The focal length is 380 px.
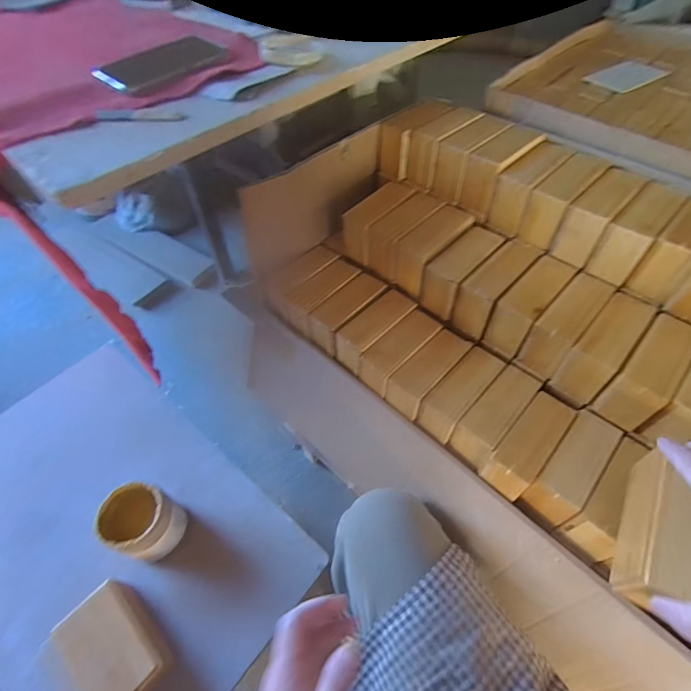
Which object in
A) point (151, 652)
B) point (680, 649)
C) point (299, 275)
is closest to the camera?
point (680, 649)

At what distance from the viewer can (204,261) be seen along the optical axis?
1.478 m

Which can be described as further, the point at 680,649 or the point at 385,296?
the point at 385,296

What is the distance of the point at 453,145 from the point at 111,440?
715mm

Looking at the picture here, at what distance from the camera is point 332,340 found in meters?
0.555

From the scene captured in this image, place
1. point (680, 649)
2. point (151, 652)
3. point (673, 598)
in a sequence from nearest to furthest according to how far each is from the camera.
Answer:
1. point (673, 598)
2. point (680, 649)
3. point (151, 652)

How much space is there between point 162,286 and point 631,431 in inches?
55.85

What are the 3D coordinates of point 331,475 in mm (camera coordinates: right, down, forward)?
(-36, 335, 990)

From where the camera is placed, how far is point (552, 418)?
0.463m

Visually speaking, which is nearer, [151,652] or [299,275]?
[151,652]

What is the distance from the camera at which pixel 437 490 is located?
523 mm

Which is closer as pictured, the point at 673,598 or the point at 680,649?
the point at 673,598

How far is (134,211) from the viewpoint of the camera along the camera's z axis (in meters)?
1.586

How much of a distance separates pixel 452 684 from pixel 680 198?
2.032ft

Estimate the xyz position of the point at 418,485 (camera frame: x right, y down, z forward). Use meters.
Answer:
(0.105, 0.200, 0.548)

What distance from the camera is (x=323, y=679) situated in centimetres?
29.8

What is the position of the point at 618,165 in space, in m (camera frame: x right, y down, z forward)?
(0.377, -0.248, 0.530)

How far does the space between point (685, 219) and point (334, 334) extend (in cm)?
45.3

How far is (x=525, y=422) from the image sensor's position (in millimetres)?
464

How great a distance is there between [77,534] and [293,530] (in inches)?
12.54

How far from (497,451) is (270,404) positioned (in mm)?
771

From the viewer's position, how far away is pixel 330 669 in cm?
30.1

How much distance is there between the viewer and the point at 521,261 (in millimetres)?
536
